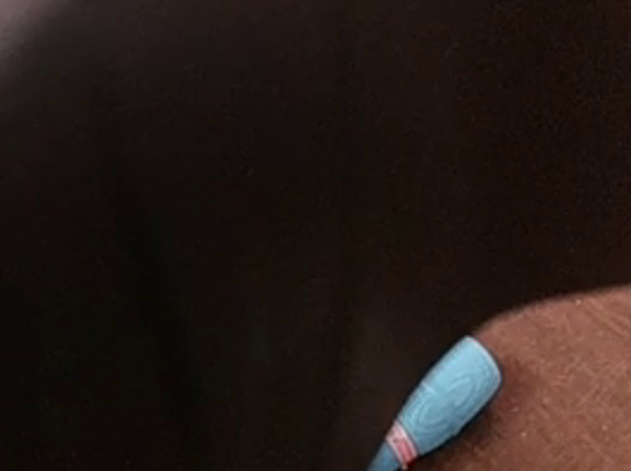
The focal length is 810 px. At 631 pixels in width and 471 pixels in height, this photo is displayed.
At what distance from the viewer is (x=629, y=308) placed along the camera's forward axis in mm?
450

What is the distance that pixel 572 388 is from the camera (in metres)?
0.420

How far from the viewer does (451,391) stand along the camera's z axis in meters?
0.397

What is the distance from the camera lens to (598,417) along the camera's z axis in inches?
15.77

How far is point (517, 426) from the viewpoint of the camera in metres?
0.412
